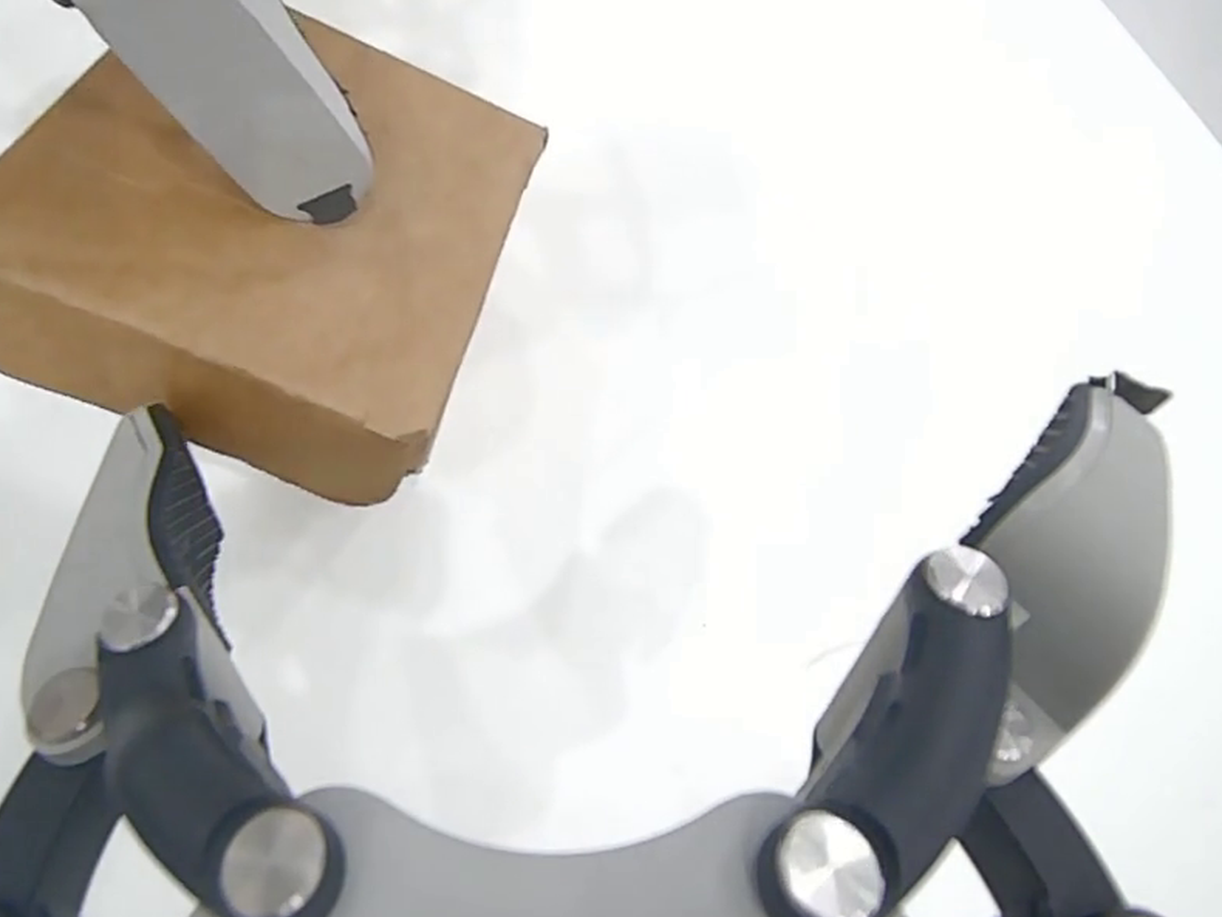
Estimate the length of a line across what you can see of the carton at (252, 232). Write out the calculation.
Real size ≈ 8.0 cm
Endpoints: (16, 141), (477, 320)
Apparent size = sqrt((477 - 16)^2 + (320 - 141)^2) = 495 px
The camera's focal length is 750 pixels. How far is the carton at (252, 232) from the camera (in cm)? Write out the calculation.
Depth = focal length * real size / apparent size = 750 * 8.0 / 495 = 12.1 cm
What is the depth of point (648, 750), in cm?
23.4
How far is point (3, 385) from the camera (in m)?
0.20
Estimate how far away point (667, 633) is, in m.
0.24
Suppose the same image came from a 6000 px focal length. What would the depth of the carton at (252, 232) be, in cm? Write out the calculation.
Depth = focal length * real size / apparent size = 6000 * 8.0 / 495 = 97.0 cm
